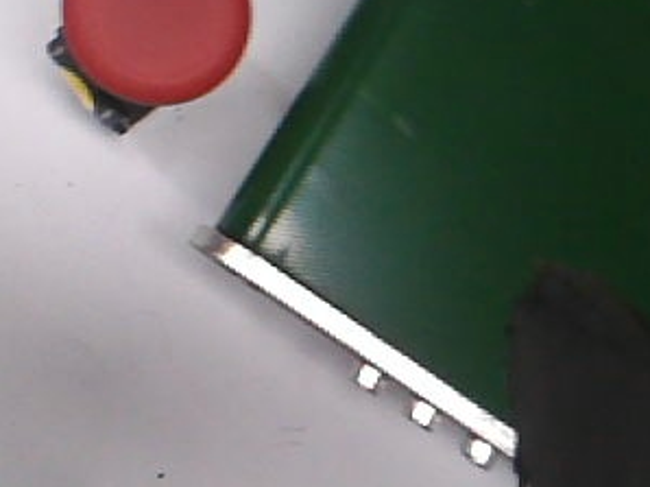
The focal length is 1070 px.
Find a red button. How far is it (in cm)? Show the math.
Location: (158, 9)
Endpoints: (64, 10), (249, 10)
Apparent size = 249 - 64 = 185 px
Physical size ≈ 3.7 cm
Distance = focal length × physical size / apparent size = 1070 × 3.7 / 185 = 21.4 cm
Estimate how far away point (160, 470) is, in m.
0.28
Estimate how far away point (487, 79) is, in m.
0.23
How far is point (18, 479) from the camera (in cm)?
27.1
